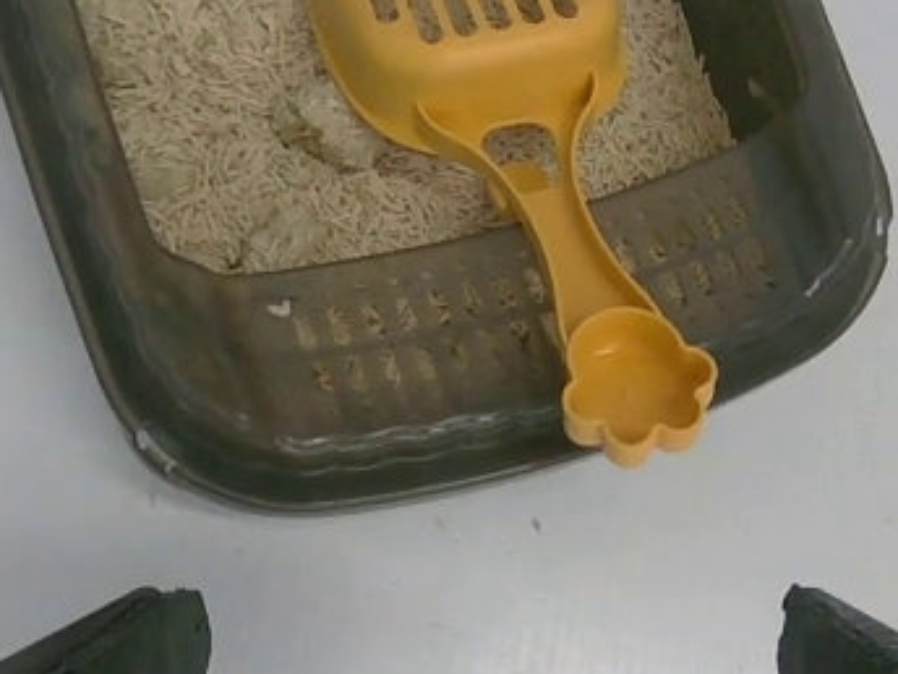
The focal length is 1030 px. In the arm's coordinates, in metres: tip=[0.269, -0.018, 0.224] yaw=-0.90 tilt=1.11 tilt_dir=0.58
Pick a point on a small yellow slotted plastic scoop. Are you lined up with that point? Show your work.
Small yellow slotted plastic scoop: pixel (460, 30)
Where the gripper would land if it went straight down: (381, 670)
Gap right in the picture ≈ 0.014 m
Gap up in the picture ≈ 0.197 m
Picture right, in the arm's axes = (cos(yaw), sin(yaw)) = (cos(-0.90), sin(-0.90)) = (0.622, -0.783)
Picture up, in the arm's axes = (-sin(yaw), cos(yaw)) = (0.783, 0.622)
Move = gap right * picture right + gap up * picture up = 0.014 * (0.622, -0.783) + 0.197 * (0.783, 0.622) = (0.163, 0.112) m
Target = tip + move = (0.269, -0.018) + (0.163, 0.112) = (0.432, 0.094) m
Distance to move = sqrt(0.163^2 + 0.112^2) = 0.198 m
Lined up (within 0.02 m)? 0.198 >= 0.02, so no
